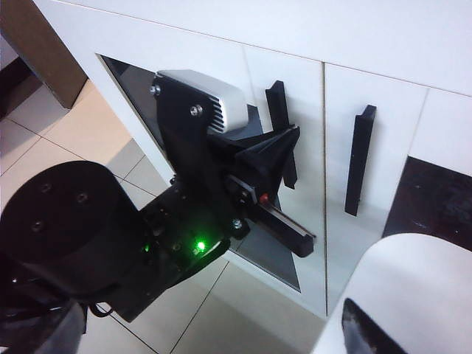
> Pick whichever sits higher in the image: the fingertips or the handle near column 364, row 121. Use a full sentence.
In the image, the handle near column 364, row 121 appears higher than the fingertips.
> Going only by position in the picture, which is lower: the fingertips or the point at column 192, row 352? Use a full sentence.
In the picture, the point at column 192, row 352 appears lower than the fingertips.
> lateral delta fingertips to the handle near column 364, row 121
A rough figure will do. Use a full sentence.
For the fingers to line up with the handle near column 364, row 121, the hand should shift 93mm to the right.
